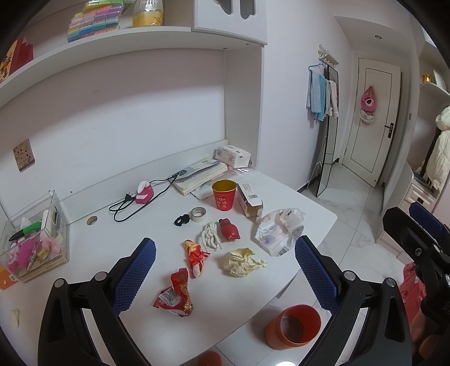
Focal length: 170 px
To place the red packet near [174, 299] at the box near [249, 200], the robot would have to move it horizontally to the right in the image.
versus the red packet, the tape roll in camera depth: farther
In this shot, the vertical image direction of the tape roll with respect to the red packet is up.
